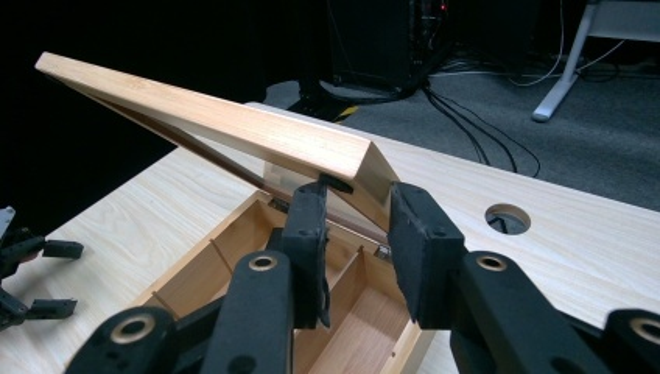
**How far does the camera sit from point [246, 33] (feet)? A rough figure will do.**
5 ft.

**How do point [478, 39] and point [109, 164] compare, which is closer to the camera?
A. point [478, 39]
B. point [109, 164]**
B

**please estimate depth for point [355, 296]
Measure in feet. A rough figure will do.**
1 ft.

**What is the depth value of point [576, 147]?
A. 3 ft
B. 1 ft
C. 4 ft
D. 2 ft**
C

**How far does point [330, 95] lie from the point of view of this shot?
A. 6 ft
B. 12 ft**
A

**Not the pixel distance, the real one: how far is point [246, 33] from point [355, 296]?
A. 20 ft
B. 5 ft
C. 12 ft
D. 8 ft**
B

